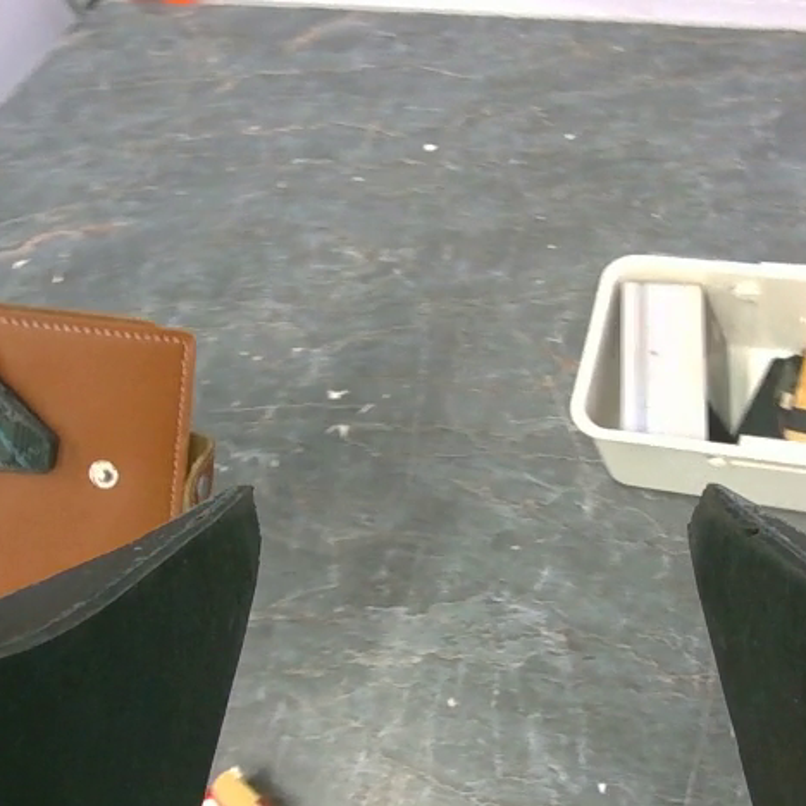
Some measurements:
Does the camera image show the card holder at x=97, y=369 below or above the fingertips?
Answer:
above
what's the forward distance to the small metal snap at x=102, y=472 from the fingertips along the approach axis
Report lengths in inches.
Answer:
2.4 in
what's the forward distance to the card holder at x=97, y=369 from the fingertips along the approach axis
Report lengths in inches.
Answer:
3.3 in
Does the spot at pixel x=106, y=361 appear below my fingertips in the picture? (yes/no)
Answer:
no
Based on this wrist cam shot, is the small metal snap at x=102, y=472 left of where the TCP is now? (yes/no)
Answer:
yes
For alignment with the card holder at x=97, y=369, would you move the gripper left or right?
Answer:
left
